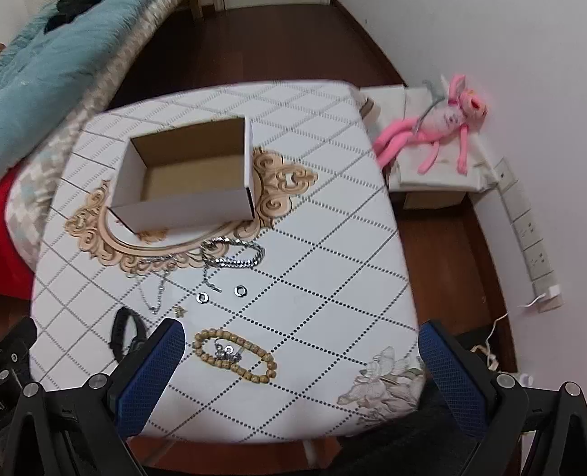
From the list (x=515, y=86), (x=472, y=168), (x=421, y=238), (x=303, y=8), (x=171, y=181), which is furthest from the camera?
(x=303, y=8)

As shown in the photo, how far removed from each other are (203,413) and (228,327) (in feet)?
0.350

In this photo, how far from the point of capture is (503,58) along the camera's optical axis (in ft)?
1.560

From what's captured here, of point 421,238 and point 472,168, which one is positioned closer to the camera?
point 472,168

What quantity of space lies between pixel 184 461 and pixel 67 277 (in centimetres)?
63.4

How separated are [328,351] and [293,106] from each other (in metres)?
0.391

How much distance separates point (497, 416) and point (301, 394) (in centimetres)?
25.7

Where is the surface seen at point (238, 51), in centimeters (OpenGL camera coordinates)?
(-31.7, 105.6, -130.0)

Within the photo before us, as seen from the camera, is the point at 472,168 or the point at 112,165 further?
the point at 472,168

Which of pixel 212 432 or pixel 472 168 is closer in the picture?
pixel 212 432

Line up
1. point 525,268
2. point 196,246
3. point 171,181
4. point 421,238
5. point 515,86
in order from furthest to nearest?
point 421,238
point 525,268
point 515,86
point 171,181
point 196,246

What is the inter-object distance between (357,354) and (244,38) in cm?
178.3

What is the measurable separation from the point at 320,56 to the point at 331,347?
1490 mm

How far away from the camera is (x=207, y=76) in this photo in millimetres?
1191

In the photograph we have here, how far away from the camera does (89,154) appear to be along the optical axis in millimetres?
409

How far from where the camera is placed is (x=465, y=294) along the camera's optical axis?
752 mm

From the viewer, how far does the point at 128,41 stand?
0.630 meters

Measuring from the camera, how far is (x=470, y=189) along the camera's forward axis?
699 mm

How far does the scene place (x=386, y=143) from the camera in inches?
28.80

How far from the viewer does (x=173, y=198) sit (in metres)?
0.288

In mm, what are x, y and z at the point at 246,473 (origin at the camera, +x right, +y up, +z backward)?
(-138, -652, -562)

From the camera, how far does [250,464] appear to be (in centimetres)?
57.4

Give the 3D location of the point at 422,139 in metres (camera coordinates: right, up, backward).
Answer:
(0.394, 0.307, -0.757)
